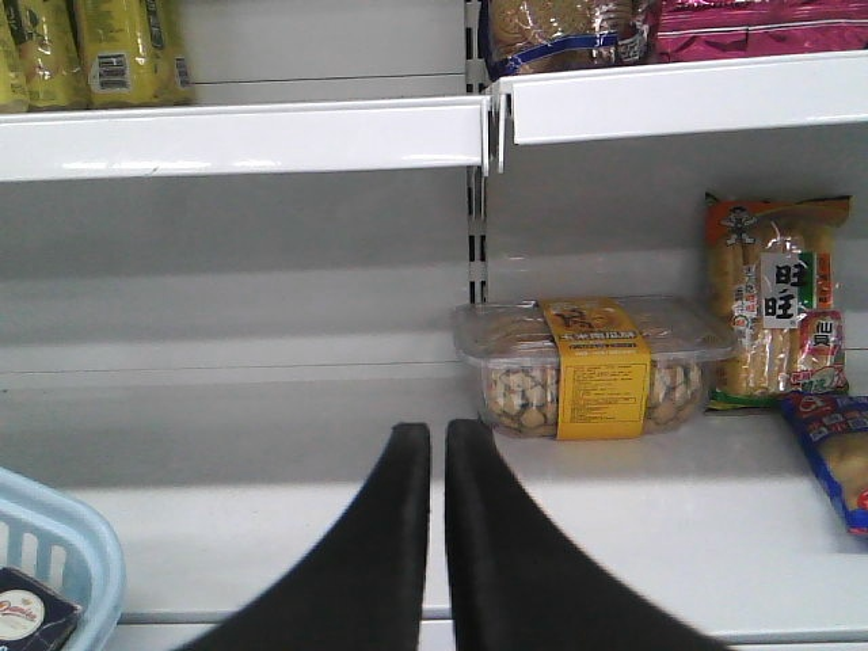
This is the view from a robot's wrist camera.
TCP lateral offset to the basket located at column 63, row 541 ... left 7.8 inches
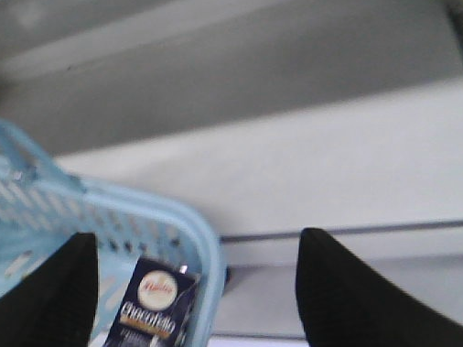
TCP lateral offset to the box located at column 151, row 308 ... left 1.0 inches
